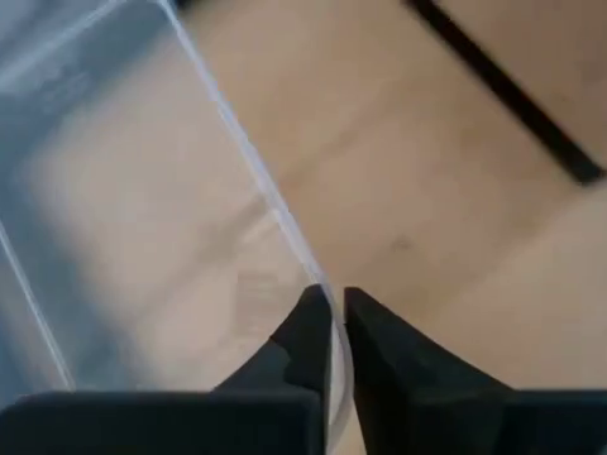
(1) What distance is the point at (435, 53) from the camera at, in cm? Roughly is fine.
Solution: Close to 21 centimetres.
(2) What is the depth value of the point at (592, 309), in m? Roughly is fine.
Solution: About 0.18 metres from the camera.
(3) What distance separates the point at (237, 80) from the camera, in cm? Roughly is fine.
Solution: It's roughly 23 centimetres from the lens.
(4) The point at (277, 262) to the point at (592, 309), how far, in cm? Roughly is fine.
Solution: Around 15 centimetres.
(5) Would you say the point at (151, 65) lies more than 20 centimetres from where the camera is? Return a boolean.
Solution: True
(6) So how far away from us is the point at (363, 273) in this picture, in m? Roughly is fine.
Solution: Estimated at 0.20 metres.
